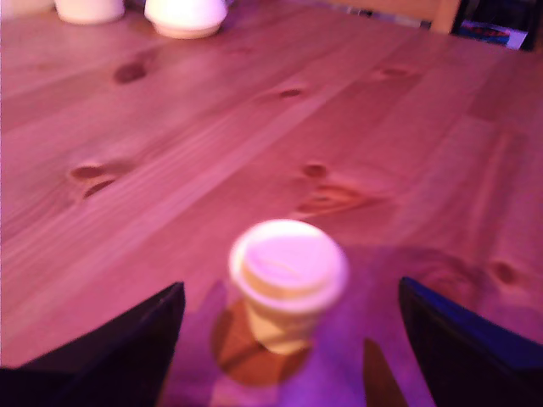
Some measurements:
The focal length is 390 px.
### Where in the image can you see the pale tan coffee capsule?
(x=287, y=285)

